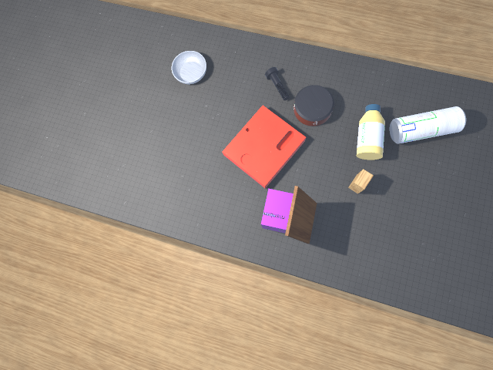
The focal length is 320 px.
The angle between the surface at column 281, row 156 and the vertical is 89 degrees.
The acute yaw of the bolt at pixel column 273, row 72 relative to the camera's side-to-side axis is 63 degrees.
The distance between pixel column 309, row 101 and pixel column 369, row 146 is 0.16m.
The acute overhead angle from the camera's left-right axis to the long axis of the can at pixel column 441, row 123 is 10 degrees.
